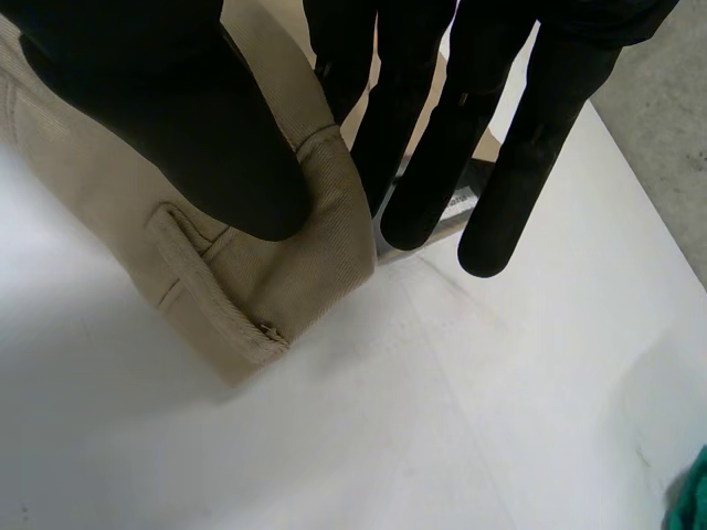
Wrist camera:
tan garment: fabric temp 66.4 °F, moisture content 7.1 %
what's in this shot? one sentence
A black robotic hand reaches over a piece of tan fabric with a belt loop on a white surface, with a partly hidden box behind its fingers and a bit of green at the lower right edge.
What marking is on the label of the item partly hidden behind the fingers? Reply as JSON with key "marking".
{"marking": "barcode"}
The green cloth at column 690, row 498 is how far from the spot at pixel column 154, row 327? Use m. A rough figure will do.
about 0.38 m
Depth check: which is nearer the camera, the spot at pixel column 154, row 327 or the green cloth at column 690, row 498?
the spot at pixel column 154, row 327
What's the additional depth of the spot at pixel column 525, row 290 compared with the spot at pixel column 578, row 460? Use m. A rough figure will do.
about 0.04 m
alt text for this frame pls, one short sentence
Black robot fingers over a tan garment on a white table.
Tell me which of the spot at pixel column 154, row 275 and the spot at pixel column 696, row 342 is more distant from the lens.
the spot at pixel column 696, row 342
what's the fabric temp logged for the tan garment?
The tan garment's fabric temp is logged as 66.4 °F.
